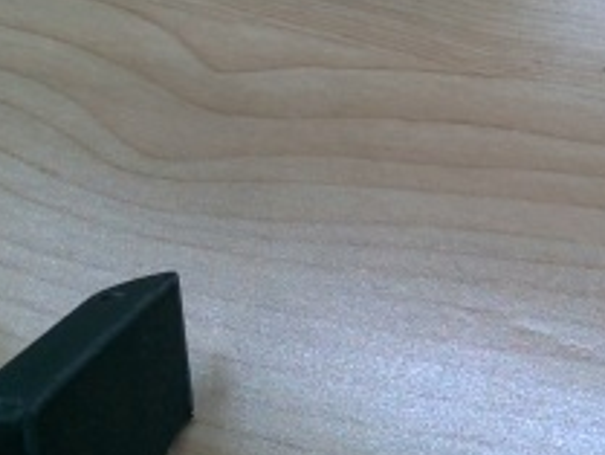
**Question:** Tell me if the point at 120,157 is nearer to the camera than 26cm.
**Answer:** Yep

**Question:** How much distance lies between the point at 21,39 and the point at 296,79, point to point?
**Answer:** 6.3cm

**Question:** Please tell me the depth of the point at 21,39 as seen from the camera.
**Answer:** 15.3cm

